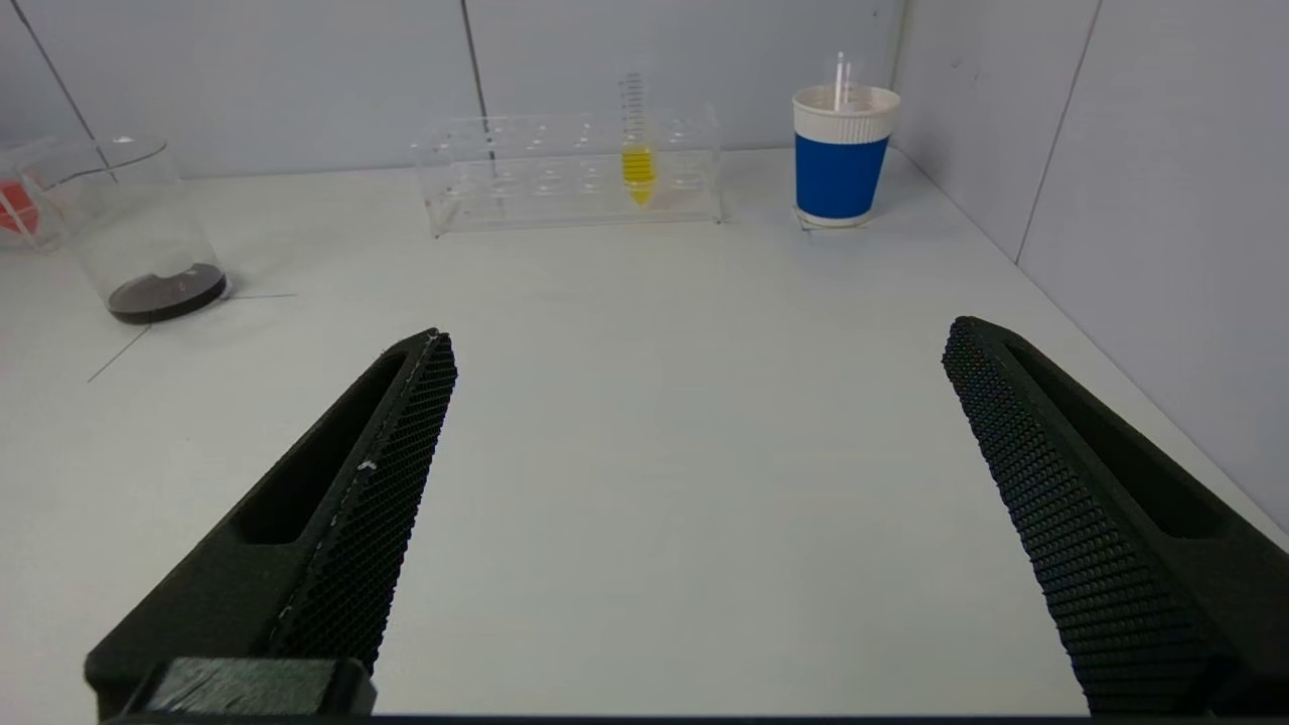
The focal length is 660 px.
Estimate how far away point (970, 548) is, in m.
0.266
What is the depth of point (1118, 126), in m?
0.352
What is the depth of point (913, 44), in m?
0.600
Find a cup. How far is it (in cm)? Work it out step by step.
Position in the image: (843, 132)
Endpoints: (846, 93), (846, 226)
Size in the image = 226 - 93 = 133 px
Actual size: about 10.1 cm
Depth = focal length * actual size / size in the image = 660 * 10.1 / 133 = 50.1 cm
